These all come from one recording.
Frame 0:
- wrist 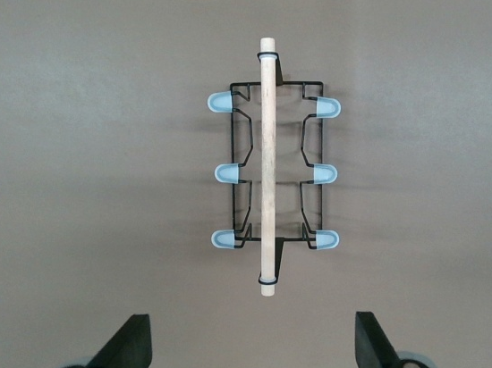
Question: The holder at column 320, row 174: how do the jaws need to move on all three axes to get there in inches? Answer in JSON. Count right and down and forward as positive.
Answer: {"right_in": 2.7, "down_in": -2.2, "forward_in": 11.9}

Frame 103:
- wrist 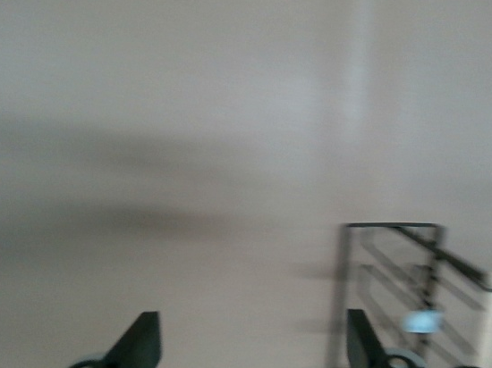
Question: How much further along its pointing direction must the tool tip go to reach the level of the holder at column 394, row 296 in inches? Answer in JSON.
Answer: {"estimate_in": 11.6}

